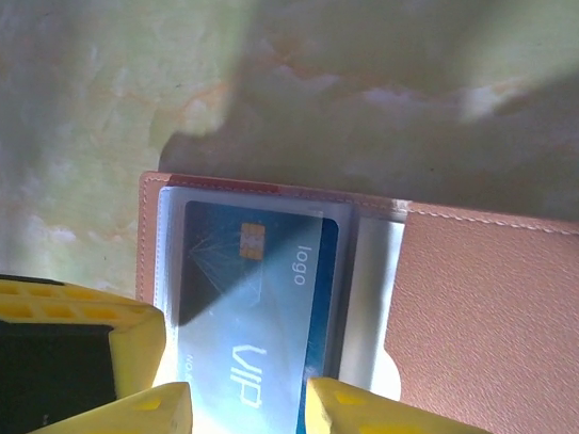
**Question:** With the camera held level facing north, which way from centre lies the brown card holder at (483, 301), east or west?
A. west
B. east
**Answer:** B

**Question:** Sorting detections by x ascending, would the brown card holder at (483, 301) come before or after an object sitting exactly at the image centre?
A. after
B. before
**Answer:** A

